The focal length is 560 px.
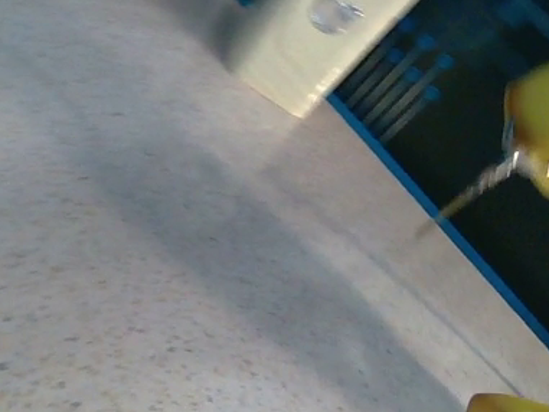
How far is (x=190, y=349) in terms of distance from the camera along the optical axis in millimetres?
323

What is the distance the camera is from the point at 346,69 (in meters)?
0.632

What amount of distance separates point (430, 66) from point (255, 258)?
466 mm

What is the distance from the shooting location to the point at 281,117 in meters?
0.636

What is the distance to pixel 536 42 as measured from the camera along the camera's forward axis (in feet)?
2.303

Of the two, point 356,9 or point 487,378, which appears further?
point 356,9

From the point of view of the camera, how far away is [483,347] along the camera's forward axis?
0.563m

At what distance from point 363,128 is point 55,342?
61.7 cm

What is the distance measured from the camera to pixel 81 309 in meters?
0.292

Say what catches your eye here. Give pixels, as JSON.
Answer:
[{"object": "key", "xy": [474, 189]}]

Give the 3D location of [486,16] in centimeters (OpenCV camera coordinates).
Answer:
(26.1, -23.5, 72.6)

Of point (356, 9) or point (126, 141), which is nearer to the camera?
point (126, 141)

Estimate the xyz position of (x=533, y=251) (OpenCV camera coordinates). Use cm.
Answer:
(32.1, 5.7, 72.9)

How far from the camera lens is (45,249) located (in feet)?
0.990

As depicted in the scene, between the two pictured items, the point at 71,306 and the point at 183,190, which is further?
the point at 183,190

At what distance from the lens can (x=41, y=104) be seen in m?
0.384

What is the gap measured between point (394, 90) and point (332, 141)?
0.176m

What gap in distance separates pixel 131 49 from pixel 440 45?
427 millimetres
